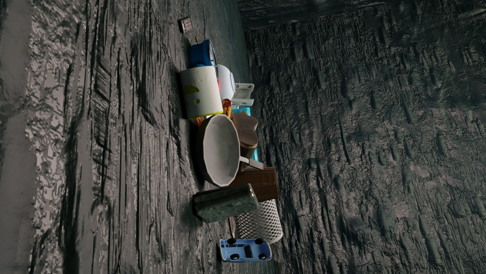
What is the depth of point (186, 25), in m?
0.906
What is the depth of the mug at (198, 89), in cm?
78.3
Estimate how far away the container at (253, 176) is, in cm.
111.5
